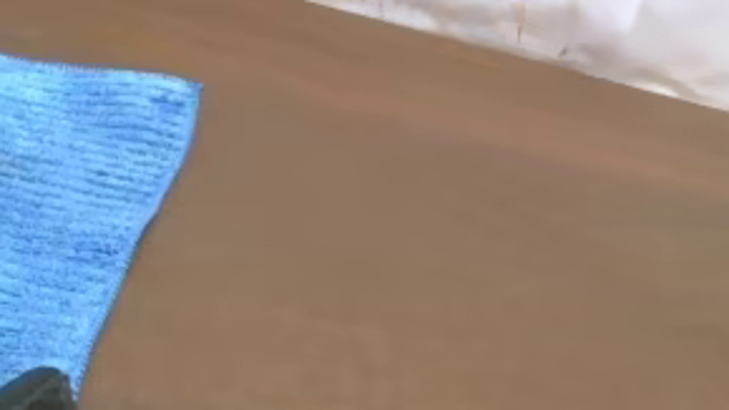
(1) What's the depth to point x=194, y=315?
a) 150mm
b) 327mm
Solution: b
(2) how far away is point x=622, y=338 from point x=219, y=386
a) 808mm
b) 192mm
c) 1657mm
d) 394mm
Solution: b
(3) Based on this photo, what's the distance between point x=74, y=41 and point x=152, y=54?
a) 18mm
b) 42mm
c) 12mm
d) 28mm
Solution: b
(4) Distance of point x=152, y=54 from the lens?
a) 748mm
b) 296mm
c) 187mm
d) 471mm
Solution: d
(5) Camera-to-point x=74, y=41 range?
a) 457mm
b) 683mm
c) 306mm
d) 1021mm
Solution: a
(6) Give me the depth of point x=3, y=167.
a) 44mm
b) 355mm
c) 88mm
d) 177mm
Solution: b
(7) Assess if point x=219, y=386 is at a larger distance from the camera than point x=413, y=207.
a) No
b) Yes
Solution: a
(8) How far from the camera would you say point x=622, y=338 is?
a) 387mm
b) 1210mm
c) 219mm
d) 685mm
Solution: a
